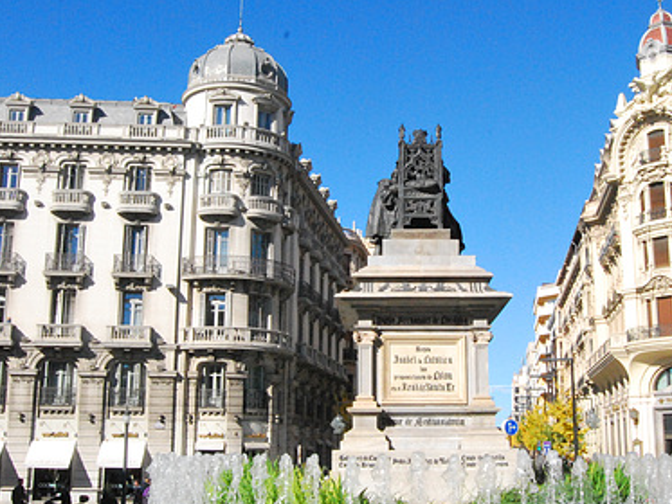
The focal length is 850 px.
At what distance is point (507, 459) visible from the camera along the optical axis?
44.9 feet

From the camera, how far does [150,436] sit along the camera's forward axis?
41393mm

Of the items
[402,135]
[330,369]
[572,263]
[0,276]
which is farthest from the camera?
[572,263]

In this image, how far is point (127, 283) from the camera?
141ft

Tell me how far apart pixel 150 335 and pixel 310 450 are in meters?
13.9

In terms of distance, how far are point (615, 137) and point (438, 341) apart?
37559 mm

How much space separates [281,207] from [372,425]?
31478 mm

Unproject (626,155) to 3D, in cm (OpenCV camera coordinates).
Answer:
(1676, -557, 4833)

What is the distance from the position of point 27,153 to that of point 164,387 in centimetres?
1390

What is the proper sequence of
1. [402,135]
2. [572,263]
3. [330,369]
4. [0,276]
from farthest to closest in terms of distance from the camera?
[572,263] > [330,369] > [0,276] > [402,135]

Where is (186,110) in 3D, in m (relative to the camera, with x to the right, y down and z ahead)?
(-8.02, -7.62, 46.74)

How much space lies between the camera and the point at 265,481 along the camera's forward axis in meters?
11.8

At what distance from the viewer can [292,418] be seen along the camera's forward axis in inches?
1827

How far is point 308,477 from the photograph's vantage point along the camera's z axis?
11.6 m

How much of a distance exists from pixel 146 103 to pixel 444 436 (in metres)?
36.4

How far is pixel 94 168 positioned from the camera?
44253 mm

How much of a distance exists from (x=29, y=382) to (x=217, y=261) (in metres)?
10.5

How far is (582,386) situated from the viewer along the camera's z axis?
65.2m

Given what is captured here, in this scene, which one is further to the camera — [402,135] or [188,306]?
[188,306]

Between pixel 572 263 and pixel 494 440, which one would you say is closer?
pixel 494 440

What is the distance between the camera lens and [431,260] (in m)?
15.8

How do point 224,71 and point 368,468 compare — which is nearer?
point 368,468

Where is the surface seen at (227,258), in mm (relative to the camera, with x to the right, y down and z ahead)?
(-5415, 320, 43557)
